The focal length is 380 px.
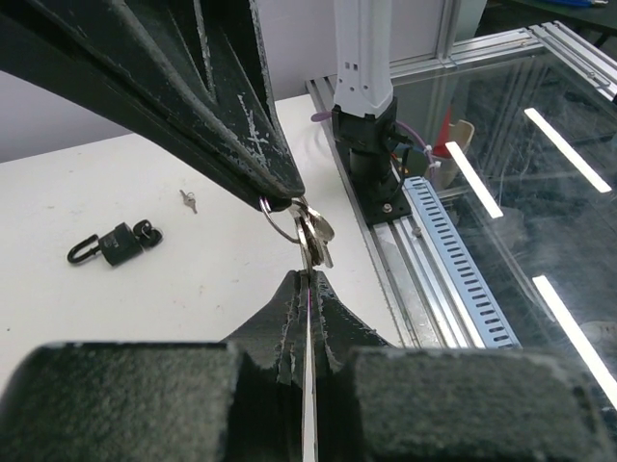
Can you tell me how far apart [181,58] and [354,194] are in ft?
1.643

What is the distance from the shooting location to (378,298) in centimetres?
48.0

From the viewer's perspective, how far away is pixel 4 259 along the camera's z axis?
0.592m

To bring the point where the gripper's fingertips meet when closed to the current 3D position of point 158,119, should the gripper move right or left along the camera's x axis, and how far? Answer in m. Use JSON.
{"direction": "left", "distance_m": 0.040}

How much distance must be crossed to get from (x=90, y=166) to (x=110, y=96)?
716 mm

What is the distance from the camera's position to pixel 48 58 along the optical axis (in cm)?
9.1

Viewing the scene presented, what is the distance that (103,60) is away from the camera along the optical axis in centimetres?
9.1

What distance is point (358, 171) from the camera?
1.872 ft

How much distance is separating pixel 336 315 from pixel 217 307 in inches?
16.84

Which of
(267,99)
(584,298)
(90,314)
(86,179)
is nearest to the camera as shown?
(267,99)

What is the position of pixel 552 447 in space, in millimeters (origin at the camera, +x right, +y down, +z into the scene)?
(19, 16, 29)

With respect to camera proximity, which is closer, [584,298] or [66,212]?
[584,298]

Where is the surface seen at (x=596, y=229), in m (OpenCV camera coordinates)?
(0.391, -0.007, 0.509)

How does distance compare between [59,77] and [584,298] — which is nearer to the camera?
[59,77]

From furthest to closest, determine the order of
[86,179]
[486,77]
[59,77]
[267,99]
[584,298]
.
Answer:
[486,77] > [86,179] > [584,298] > [267,99] > [59,77]

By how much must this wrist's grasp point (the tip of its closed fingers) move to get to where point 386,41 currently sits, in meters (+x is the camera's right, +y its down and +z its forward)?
(0.083, -0.226, 0.254)

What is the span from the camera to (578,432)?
29 mm

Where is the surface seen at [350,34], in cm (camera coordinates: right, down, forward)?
(4.4, -21.3, 39.8)

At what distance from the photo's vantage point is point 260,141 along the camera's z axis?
112 millimetres

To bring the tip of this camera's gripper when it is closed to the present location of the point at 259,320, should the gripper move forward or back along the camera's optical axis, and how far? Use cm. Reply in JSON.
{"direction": "back", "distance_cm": 5.5}

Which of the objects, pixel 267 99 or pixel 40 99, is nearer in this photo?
pixel 267 99

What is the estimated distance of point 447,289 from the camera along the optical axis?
480 millimetres

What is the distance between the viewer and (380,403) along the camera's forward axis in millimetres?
31

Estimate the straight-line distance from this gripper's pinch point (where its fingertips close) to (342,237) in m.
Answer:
0.398

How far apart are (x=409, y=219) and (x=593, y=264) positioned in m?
0.238

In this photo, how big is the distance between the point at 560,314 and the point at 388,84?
13.50 inches

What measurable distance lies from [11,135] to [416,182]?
795 millimetres
